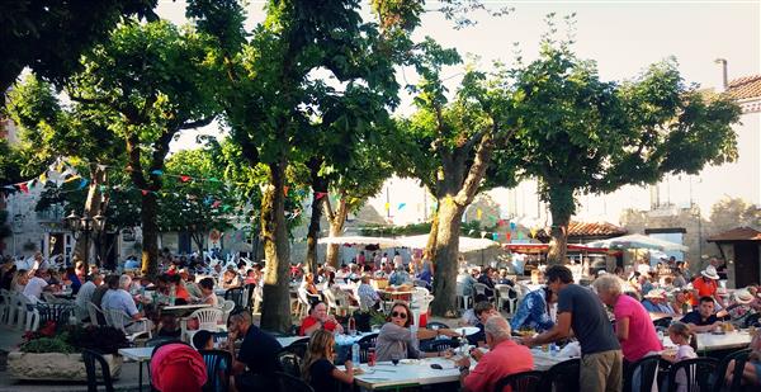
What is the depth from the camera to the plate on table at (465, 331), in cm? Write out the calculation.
Opposite edges: (456, 332), (479, 328)
Real span across the view ≈ 29.4 cm
Span in pixels = √((479 − 456)² + (332 − 328)²) = 23 px
Focal length ≈ 770 px
Depth = focal length × real span ÷ span in pixels = 770 × 29.4 ÷ 23 = 984.3 cm
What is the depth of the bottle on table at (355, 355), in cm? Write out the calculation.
Opposite edges: (355, 343), (355, 365)
Real span across the view ≈ 24.1 cm
Span in pixels = 365 − 343 = 22 px
Depth = focal length × real span ÷ span in pixels = 770 × 24.1 ÷ 22 = 843.5 cm
